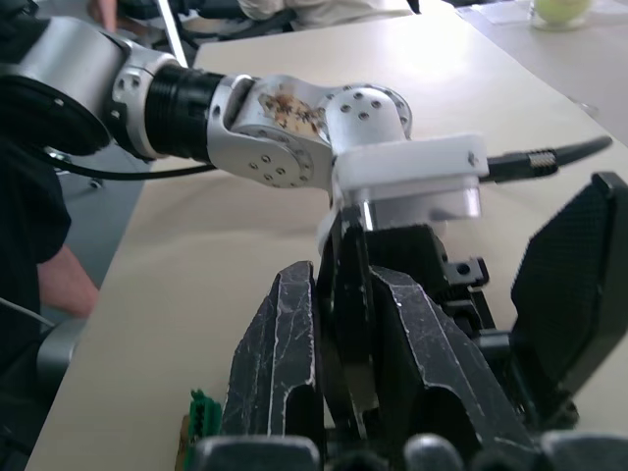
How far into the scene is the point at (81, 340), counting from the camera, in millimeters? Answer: Looks like 220 millimeters.
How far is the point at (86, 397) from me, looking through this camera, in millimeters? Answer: It's roughly 194 millimeters from the lens.
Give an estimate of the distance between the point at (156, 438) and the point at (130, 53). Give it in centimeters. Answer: Around 21.9 centimeters, point to point.
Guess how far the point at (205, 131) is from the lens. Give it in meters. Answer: About 0.231 meters.
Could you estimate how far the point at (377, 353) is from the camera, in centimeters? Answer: Somewhere near 7.7 centimeters.
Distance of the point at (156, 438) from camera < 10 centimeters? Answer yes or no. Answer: No
